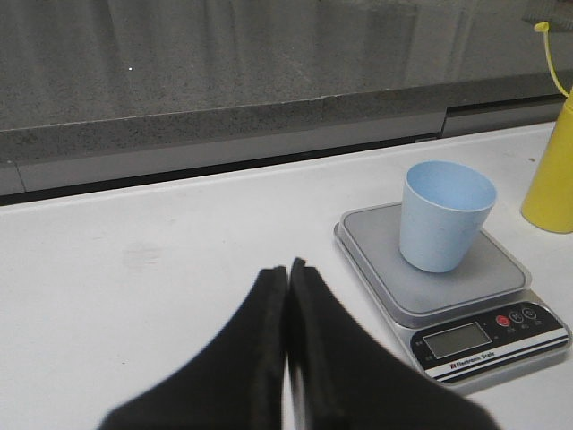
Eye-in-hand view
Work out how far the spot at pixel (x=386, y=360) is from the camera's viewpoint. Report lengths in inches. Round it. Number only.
3
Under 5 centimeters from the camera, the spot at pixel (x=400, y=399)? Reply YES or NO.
NO
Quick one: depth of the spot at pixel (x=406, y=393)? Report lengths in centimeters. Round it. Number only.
6
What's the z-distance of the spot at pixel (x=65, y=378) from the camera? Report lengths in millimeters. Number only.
350
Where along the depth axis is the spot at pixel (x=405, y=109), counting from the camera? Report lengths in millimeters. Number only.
633
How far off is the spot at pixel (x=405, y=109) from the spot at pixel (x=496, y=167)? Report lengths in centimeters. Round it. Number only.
15
